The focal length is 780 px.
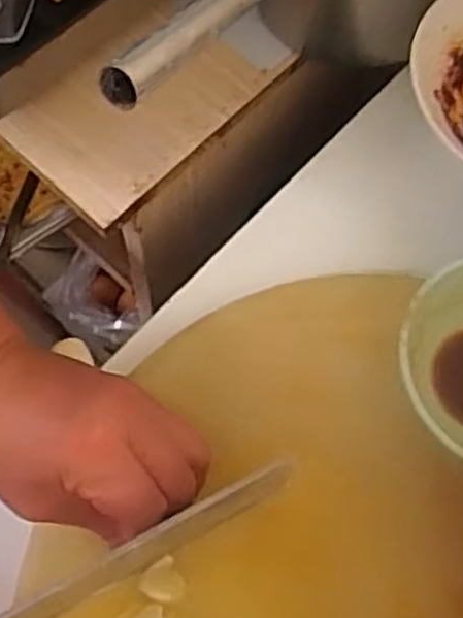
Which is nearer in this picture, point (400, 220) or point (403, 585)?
point (403, 585)

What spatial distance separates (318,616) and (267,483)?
81 millimetres

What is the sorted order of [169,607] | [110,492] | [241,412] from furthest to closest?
[241,412] → [169,607] → [110,492]

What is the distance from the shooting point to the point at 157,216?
22.07 inches

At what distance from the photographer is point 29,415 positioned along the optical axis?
367mm

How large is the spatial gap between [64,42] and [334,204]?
207 millimetres

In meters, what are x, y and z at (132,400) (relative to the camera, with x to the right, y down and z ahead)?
(-0.048, 0.044, 0.385)

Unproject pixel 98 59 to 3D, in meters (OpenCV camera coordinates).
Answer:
(-0.096, -0.181, 0.548)

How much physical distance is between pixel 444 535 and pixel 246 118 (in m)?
0.314

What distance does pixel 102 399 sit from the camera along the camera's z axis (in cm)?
37.6

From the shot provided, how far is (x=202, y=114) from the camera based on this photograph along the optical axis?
21.34 inches

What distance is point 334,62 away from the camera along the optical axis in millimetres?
556

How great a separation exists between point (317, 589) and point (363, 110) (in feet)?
1.024

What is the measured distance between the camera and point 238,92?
0.548m

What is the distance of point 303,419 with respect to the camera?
47.0 centimetres

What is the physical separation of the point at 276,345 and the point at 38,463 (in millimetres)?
166

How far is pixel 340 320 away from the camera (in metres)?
0.472

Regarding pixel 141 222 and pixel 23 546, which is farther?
pixel 141 222

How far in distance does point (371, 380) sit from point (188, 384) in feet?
0.357

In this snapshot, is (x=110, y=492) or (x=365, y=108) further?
(x=365, y=108)

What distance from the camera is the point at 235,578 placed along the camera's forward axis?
44.2 cm

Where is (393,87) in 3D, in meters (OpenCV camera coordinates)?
(0.115, -0.158, 0.539)

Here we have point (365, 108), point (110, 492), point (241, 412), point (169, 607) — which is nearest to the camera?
point (110, 492)
